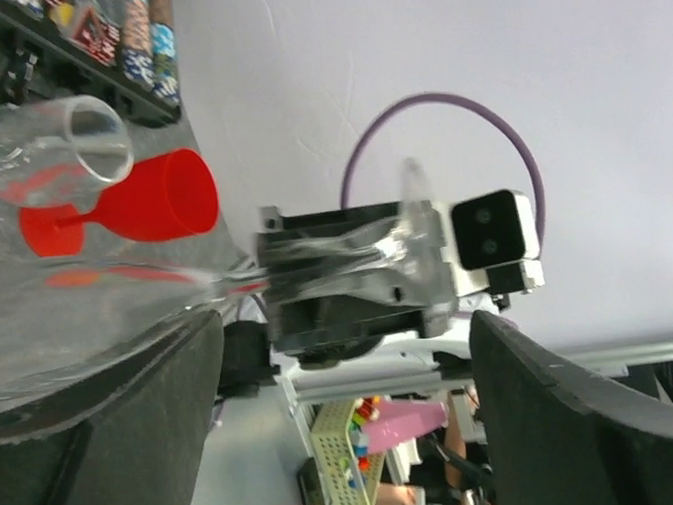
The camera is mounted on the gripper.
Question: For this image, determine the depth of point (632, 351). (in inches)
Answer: 31.8 inches

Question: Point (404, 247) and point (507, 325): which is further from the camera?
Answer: point (404, 247)

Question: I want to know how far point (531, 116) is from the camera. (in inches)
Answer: 28.5 inches

